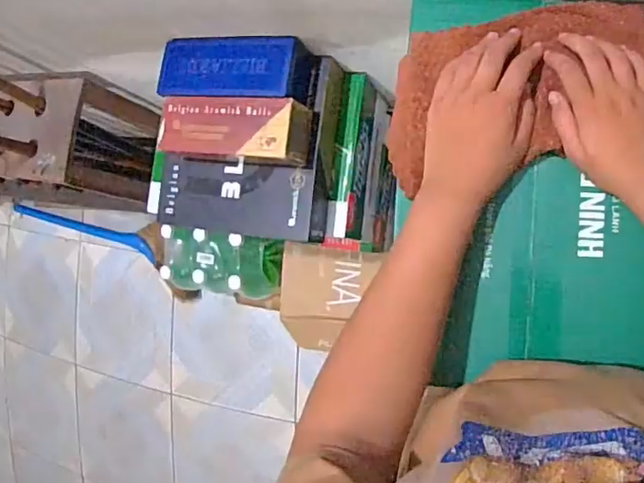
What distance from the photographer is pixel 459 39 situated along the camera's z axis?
0.475 meters

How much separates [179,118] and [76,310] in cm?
128.2

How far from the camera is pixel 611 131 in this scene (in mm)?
406

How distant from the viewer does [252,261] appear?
4.012 ft

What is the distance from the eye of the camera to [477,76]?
0.441 meters

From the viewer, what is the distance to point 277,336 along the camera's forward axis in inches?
62.69

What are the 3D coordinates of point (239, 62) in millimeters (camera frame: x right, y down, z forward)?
(-118, -232, 723)

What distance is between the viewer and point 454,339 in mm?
493

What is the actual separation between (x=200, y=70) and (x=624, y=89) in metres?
0.549

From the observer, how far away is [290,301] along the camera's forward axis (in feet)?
3.862

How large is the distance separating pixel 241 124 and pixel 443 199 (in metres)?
0.342

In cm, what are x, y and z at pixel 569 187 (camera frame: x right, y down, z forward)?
(21.6, -4.6, 45.9)

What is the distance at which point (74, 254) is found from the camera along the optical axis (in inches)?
69.60

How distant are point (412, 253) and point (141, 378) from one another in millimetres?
1410

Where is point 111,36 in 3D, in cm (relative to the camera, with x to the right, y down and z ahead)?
(-34.6, -29.7, 79.9)

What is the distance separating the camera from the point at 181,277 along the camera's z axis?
4.105ft
